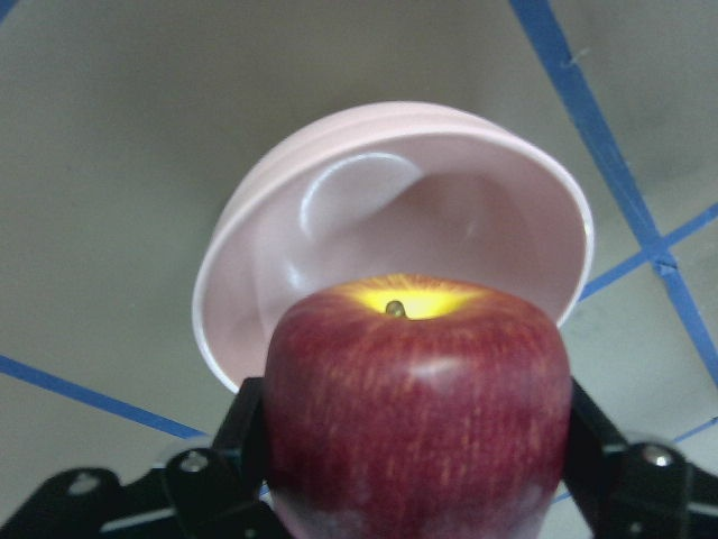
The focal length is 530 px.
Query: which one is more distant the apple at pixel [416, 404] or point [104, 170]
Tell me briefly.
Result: Probably point [104, 170].
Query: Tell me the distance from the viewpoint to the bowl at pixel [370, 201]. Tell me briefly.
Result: Roughly 19.9 centimeters.
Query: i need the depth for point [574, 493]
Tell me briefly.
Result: Estimated at 12.3 centimeters.
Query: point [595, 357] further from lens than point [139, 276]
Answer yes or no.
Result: Yes
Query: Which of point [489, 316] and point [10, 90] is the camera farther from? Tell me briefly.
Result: Point [10, 90], it's more distant.
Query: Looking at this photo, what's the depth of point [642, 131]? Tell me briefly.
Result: Estimated at 20.2 centimeters.
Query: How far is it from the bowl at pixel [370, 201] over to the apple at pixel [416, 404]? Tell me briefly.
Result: Around 10.7 centimeters.
